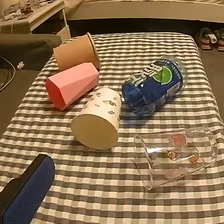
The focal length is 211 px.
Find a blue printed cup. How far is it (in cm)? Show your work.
Pixel: (155, 85)
Edges: (142, 70), (166, 100)
Apparent size = sqrt((166 - 142)^2 + (100 - 70)^2) = 38 px
True size: about 6.6 cm
Depth = focal length * true size / apparent size = 211 * 6.6 / 38 = 36.6 cm
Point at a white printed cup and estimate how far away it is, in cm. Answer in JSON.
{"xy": [97, 117], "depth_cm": 27.7}
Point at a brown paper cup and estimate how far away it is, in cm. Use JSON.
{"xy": [75, 53], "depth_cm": 41.5}
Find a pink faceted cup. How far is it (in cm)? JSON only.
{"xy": [71, 85], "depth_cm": 36.2}
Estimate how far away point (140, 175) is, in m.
0.276
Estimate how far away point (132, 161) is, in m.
0.296
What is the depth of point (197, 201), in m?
0.241
